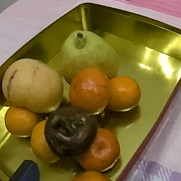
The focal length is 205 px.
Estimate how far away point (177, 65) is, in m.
0.25
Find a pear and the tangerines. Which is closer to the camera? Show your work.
Pear: at (89, 53), depth ~ 18.9 cm
Tangerines: at (99, 148), depth ~ 16.4 cm
Depths: 16.4 < 18.9
Answer: tangerines
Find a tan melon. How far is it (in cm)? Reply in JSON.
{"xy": [33, 85], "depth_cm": 17.2}
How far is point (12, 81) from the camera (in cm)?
16.8
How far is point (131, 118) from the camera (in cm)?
21.3
